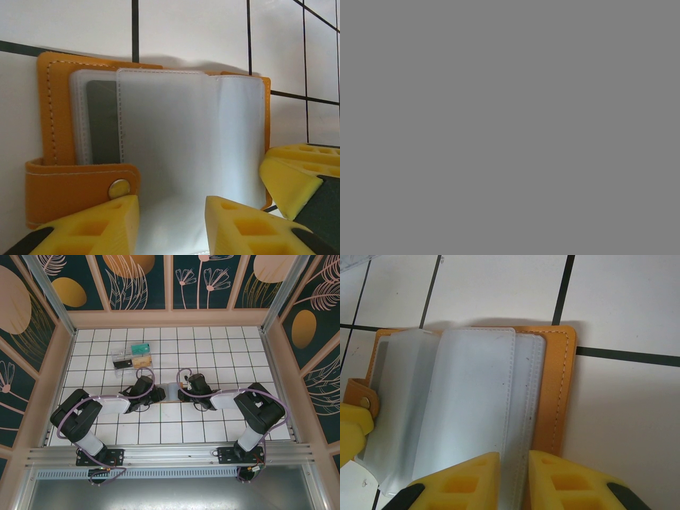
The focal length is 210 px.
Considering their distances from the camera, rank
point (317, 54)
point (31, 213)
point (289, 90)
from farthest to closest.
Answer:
point (317, 54)
point (289, 90)
point (31, 213)

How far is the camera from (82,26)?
94 millimetres

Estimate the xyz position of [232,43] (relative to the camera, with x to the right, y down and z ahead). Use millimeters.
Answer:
(46, -63, 154)

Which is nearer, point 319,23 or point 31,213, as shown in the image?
point 31,213

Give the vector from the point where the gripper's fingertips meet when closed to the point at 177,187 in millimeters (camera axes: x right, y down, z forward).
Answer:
(3, -4, 12)

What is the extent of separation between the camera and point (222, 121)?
126 millimetres

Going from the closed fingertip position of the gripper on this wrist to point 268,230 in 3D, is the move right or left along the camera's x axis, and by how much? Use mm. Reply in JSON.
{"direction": "right", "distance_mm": 30}

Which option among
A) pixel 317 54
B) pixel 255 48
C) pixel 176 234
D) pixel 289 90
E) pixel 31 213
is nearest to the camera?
pixel 31 213

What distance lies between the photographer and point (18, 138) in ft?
0.26

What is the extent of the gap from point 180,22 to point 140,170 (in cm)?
9.1

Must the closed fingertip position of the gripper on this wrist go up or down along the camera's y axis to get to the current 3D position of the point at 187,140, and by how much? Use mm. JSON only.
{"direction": "up", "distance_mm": 28}

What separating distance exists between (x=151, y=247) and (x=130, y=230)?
2.5 centimetres

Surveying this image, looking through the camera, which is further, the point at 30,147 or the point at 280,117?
the point at 280,117

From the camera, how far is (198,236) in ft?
0.37

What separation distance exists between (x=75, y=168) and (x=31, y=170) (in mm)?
14

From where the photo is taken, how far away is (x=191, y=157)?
0.364 feet

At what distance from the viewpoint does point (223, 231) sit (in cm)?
6.6

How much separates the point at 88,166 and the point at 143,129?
29mm

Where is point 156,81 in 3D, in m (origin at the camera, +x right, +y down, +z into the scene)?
(-0.006, -0.023, 0.101)

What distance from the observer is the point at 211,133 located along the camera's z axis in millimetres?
121

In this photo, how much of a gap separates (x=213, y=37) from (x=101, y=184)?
11.9 centimetres

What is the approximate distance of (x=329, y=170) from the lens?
12.6cm

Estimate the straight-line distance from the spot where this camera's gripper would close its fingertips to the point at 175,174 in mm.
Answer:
16

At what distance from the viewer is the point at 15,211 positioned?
0.259 ft

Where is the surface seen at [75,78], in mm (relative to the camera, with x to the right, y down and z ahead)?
(-38, -20, 84)

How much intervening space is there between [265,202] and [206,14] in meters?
0.14
